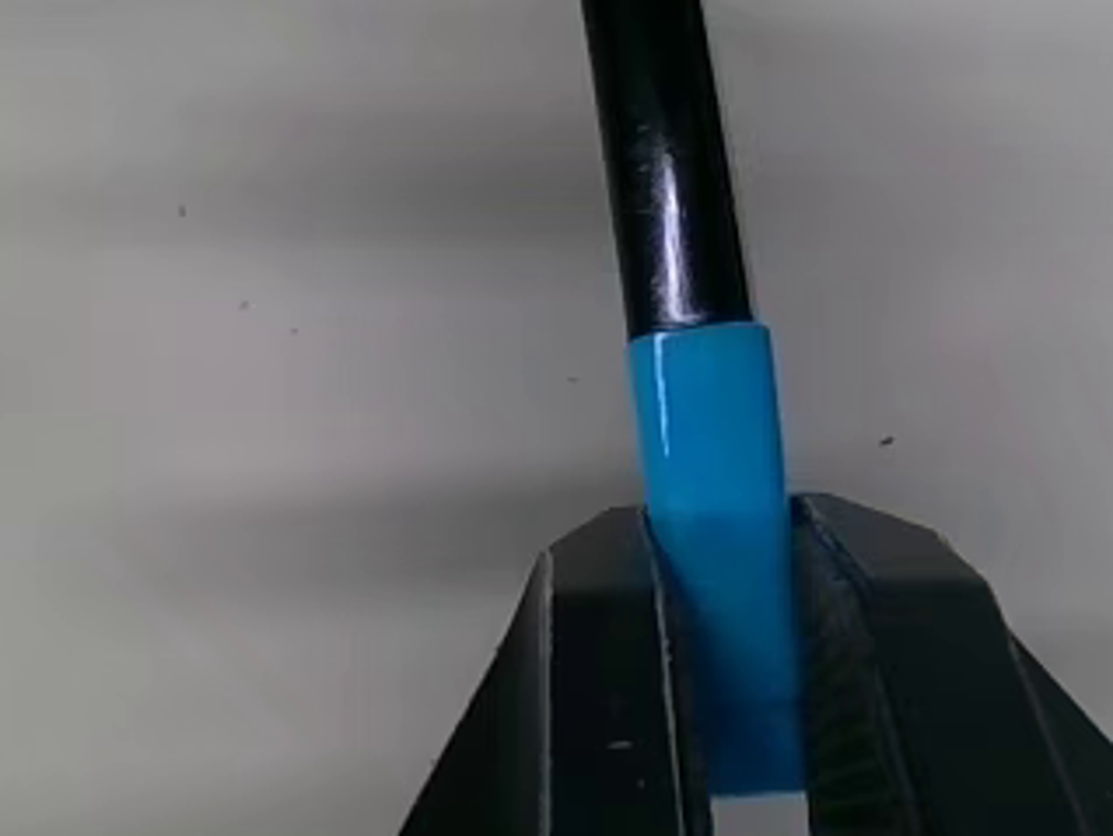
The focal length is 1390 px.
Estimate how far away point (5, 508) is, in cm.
16.0
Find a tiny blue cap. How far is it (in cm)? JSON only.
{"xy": [701, 452], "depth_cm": 9.4}
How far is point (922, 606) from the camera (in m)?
0.075
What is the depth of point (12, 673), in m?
0.154
